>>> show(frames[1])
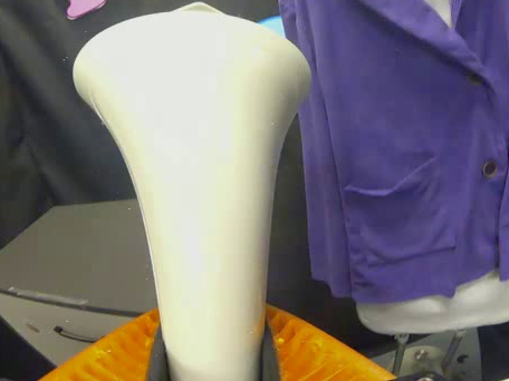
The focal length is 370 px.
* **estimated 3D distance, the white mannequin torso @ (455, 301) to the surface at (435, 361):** 67.7 cm
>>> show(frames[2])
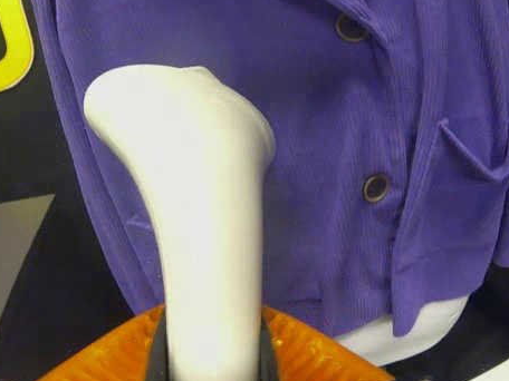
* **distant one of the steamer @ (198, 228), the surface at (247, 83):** The surface at (247, 83)
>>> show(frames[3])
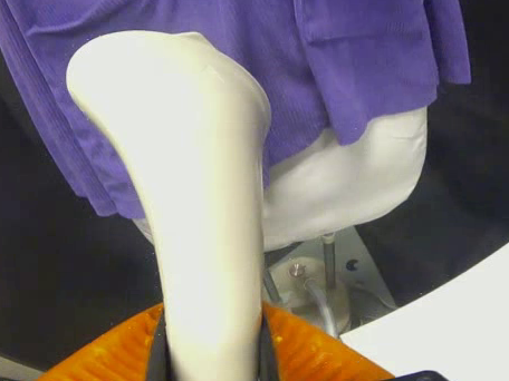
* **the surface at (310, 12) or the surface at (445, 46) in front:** The surface at (310, 12)
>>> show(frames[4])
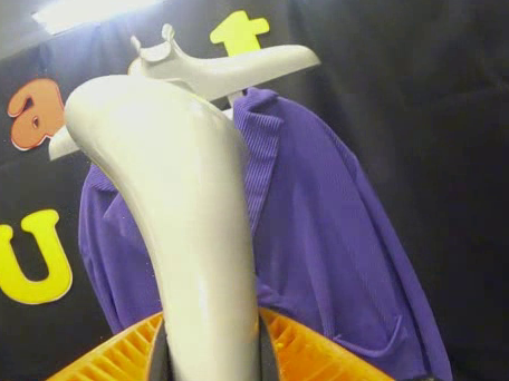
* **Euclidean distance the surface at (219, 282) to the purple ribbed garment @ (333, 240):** 31.3 cm
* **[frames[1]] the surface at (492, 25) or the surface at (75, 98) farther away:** The surface at (75, 98)
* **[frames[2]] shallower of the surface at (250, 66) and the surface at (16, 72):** The surface at (250, 66)
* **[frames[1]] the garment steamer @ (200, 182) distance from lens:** 11.2 cm
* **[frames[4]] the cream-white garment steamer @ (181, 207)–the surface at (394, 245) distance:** 36.7 cm
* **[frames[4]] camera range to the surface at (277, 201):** 41.0 cm
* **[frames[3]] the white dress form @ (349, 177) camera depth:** 36.1 cm
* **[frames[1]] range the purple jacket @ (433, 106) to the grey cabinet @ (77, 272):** 54.4 cm
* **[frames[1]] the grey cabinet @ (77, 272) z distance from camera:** 48.1 cm
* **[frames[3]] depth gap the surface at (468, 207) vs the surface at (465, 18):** 29.7 cm
